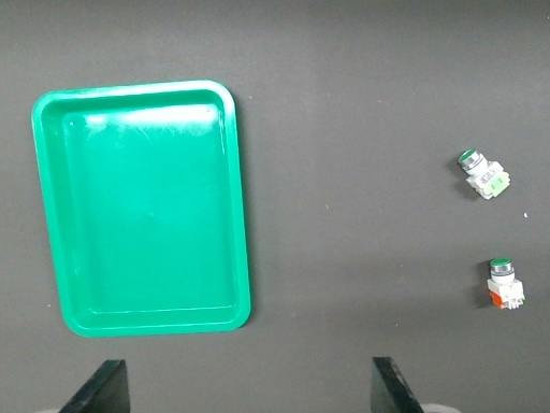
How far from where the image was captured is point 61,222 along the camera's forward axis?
1.840 feet

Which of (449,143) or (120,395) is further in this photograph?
(449,143)

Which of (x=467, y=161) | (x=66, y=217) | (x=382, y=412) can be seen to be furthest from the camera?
(x=66, y=217)

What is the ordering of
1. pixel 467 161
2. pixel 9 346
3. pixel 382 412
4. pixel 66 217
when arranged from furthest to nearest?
1. pixel 9 346
2. pixel 66 217
3. pixel 467 161
4. pixel 382 412

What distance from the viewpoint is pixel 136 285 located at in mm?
589

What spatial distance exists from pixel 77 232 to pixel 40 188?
3.13 inches

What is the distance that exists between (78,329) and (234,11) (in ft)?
1.562

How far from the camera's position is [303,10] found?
1.765ft

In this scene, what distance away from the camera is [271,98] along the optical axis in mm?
552

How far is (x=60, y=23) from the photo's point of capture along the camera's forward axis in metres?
0.551

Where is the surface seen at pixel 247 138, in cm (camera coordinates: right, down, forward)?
(-3.6, -9.0, 55.9)

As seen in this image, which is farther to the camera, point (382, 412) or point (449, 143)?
point (449, 143)

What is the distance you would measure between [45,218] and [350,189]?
427mm

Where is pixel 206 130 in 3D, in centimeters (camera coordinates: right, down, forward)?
(-9.0, -10.0, 55.9)

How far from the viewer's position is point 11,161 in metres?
0.575

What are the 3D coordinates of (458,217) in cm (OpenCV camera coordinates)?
(24.9, 1.6, 56.2)

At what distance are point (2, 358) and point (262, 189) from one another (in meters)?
0.469

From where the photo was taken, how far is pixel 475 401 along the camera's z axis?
23.32 inches

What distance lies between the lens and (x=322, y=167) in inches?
22.07

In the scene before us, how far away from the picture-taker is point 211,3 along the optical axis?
0.541m

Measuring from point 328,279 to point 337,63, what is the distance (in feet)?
0.940

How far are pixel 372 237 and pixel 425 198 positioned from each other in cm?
8.8

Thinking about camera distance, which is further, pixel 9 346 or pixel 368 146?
pixel 9 346
